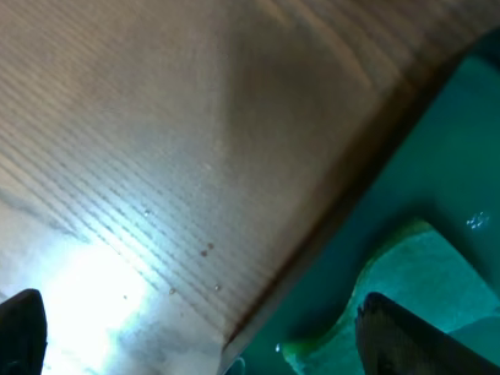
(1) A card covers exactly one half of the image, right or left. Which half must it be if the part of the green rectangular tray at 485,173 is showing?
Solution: left
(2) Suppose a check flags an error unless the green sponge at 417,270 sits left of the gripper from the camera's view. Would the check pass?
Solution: no
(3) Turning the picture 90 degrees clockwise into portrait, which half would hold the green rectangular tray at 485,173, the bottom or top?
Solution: bottom
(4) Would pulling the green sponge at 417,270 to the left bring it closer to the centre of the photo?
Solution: yes
